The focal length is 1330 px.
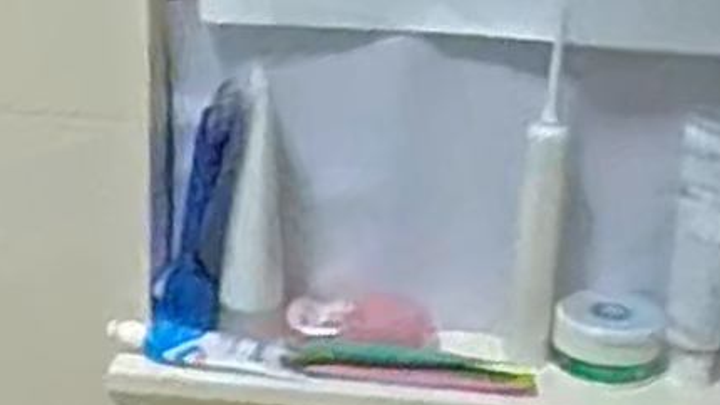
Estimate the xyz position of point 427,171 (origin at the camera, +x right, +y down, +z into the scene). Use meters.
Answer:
(0.042, -0.019, 0.824)

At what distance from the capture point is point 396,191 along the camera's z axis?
0.831 m

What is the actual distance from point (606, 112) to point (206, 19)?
0.241m

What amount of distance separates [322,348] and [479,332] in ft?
0.355

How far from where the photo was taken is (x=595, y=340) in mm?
812

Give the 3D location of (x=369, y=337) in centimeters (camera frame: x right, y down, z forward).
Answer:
(0.6, 8.5, 83.5)

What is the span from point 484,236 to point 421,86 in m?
0.101

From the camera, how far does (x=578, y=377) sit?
0.785 meters

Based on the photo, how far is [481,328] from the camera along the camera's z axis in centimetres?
83.5

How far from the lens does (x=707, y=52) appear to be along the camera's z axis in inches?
29.46

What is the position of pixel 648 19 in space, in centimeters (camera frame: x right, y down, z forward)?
(16.3, -10.3, 74.9)

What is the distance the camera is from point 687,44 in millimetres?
748

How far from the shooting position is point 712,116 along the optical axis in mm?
759

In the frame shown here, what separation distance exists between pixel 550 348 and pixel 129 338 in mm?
253

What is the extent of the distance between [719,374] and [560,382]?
0.096 meters

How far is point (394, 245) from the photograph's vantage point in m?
0.841

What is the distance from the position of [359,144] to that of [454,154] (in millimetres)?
60

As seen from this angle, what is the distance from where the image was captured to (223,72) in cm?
80.8
